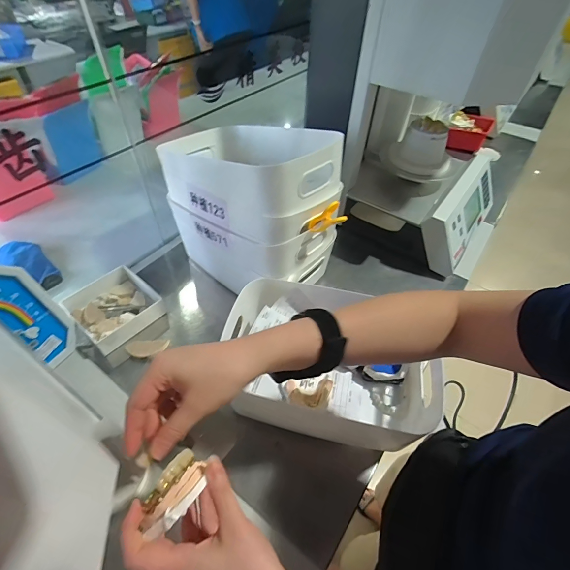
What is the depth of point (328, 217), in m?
0.512
